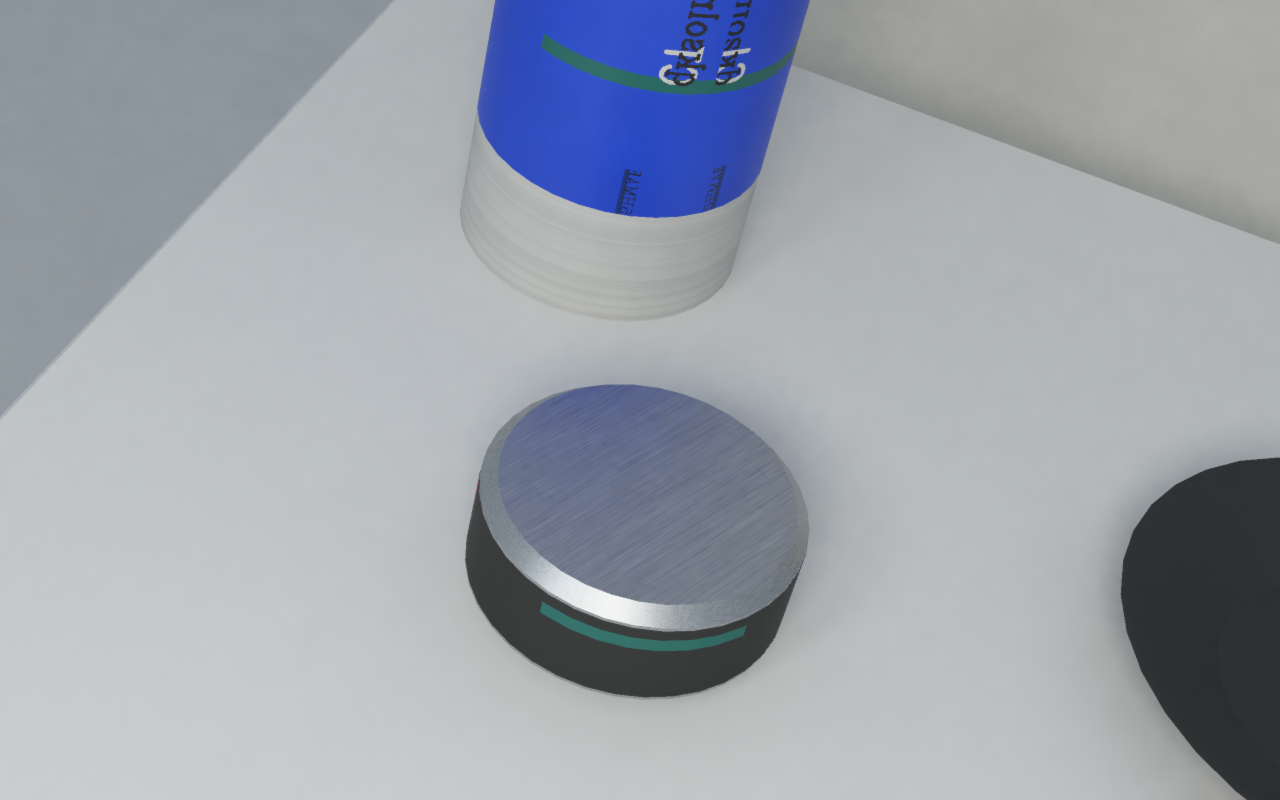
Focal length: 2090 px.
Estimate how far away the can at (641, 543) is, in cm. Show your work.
Actual size ~ 8.2 cm
Edges: (474, 501), (795, 582)
Apparent size = sqrt((795 - 474)**2 + (582 - 501)**2) = 331 px
Depth = focal length * actual size / apparent size = 2090 * 8.2 / 331 = 51.8 cm
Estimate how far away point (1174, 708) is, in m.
0.53
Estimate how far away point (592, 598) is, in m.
0.50
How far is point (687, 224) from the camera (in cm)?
60.7
